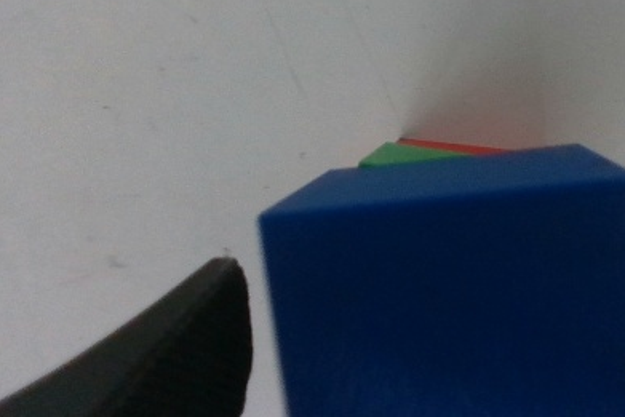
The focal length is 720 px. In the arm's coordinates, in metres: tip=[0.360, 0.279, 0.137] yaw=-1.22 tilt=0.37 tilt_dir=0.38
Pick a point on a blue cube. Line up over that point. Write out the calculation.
Blue cube: at (459, 270)
Spot straight below the gripper: (459, 328)
Gap right in the image ≈ 0.000 m
Gap up in the image ≈ 0.011 m
Image right, in the arm's axes = (cos(yaw), sin(yaw)) = (cos(-1.22), sin(-1.22)) = (0.344, -0.939)
Image up, in the arm's axes = (-sin(yaw), cos(yaw)) = (0.939, 0.344)
Move = gap right × image right + gap up × image up = 0.000 × (0.344, -0.939) + 0.011 × (0.939, 0.344) = (0.010, 0.004) m
New position = tip + move = (0.360, 0.279) + (0.010, 0.004) = (0.370, 0.283) m
Distance to move = √(0.010² + 0.004²) = 0.011 m
Already lined up (within 0.02 m)? 0.011 < 0.02, so yes
